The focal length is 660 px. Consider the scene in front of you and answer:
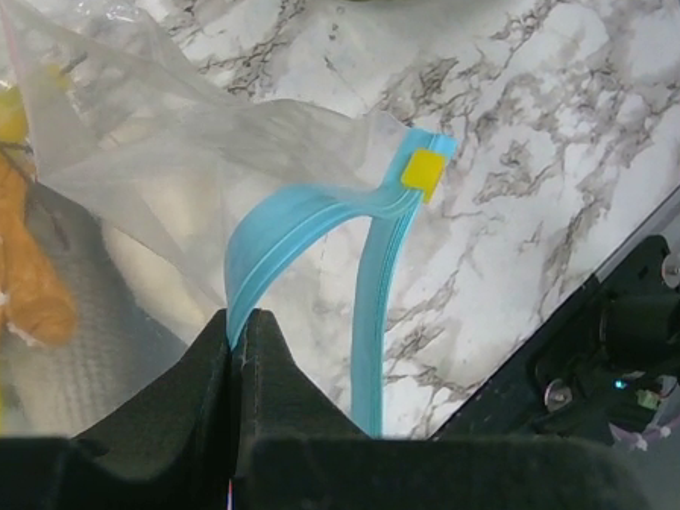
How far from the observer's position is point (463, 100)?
0.47m

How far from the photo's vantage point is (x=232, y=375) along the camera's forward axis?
4.28 inches

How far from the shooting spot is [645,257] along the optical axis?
583 mm

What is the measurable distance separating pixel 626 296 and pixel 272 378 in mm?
498

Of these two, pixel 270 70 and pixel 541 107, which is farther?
pixel 541 107

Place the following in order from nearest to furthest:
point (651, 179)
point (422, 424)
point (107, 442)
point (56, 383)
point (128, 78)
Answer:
point (107, 442) → point (56, 383) → point (128, 78) → point (422, 424) → point (651, 179)

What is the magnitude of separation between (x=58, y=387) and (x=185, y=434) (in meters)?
0.23

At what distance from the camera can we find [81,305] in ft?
0.91

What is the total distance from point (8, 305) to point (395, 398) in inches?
9.92

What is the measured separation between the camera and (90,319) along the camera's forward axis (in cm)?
27.8

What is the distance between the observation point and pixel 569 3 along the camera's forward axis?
0.54 m

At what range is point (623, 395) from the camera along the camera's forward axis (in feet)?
1.80

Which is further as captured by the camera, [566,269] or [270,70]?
[566,269]

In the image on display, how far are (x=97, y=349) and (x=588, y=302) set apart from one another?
0.40 m

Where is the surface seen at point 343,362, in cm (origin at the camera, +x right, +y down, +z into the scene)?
(0.1, 6.5, 40.9)

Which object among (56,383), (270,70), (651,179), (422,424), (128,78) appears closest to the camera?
(56,383)

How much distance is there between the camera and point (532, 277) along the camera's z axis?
1.675ft

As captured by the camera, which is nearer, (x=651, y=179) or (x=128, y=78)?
(x=128, y=78)

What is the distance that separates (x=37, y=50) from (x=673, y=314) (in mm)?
451

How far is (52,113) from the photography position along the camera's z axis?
0.29 m

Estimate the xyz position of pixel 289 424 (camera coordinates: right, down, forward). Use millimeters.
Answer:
(-7, 21, 82)

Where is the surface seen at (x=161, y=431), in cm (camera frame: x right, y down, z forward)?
(-2.2, 2.1, 7.8)
